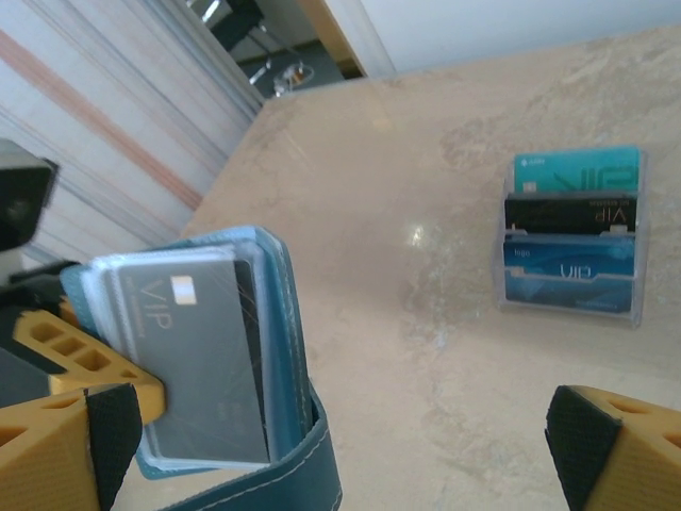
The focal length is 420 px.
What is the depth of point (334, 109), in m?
0.710
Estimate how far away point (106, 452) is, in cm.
8.4
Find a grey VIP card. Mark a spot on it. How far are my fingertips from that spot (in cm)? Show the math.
Where the fingertips would meet: at (341, 404), depth ≈ 9.4 cm
Grey VIP card: at (181, 322), depth ≈ 15.9 cm
Ahead = object depth - fingertip depth = 15.9 - 9.4 = 6.5 cm
Right of the fingertips ≈ -6.0 cm
Down from the fingertips ≈ -0.8 cm
Distance = √(ahead² + right² + down²) = √(6.5² + (-6.0)² + (-0.8)²) = 8.9 cm
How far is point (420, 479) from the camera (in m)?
0.334
